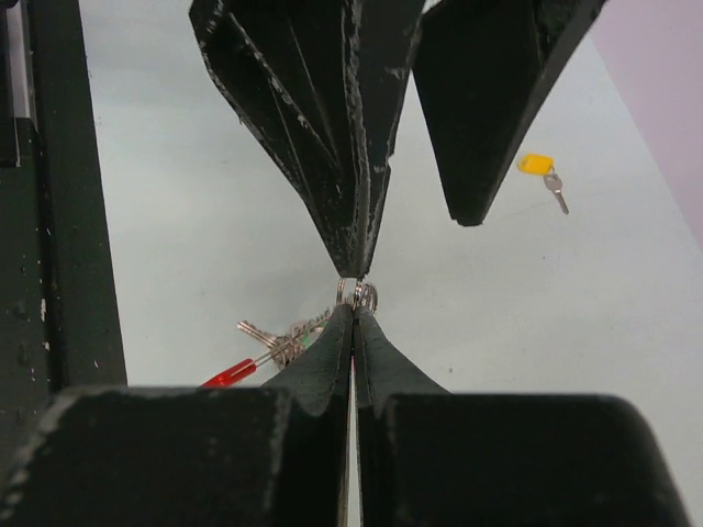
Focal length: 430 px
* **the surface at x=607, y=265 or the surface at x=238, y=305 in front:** The surface at x=238, y=305
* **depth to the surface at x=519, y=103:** 12.8 centimetres
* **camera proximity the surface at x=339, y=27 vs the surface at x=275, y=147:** The surface at x=339, y=27
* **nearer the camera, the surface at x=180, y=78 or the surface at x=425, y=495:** The surface at x=425, y=495
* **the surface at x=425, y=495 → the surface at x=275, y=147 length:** 11.7 centimetres
